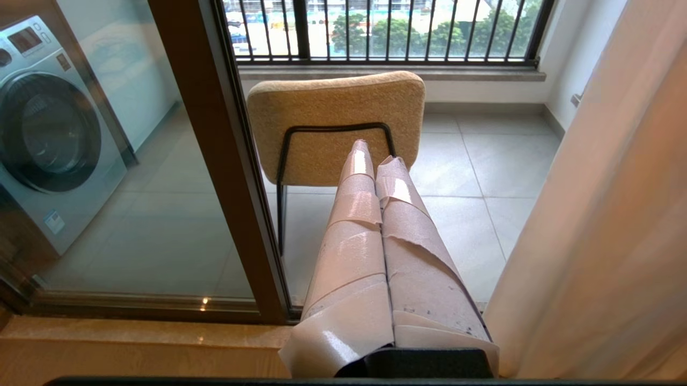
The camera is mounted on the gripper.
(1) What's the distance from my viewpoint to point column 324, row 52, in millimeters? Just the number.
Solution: 2467
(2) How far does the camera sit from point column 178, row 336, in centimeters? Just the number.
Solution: 129.5
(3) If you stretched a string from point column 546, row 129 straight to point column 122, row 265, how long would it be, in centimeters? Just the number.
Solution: 247.9
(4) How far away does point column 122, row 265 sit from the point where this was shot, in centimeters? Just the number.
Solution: 120.0
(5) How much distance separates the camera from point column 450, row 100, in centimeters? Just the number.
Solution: 243.4
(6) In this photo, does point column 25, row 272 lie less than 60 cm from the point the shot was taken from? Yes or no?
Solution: no
